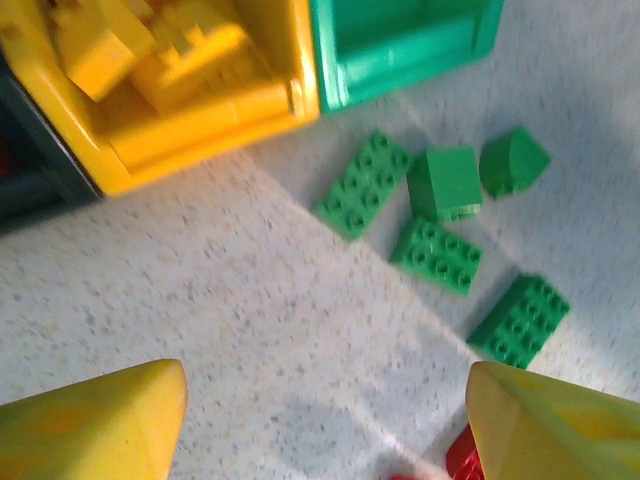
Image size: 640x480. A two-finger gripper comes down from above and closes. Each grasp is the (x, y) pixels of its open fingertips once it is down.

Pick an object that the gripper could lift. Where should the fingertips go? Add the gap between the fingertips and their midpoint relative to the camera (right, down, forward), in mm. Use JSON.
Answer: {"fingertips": [[482, 269], [554, 361]], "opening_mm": 81, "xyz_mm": [133, 51, 257]}

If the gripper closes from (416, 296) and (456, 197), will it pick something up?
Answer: No

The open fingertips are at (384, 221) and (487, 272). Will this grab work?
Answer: Yes

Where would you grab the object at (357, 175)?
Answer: [[410, 287], [425, 149]]

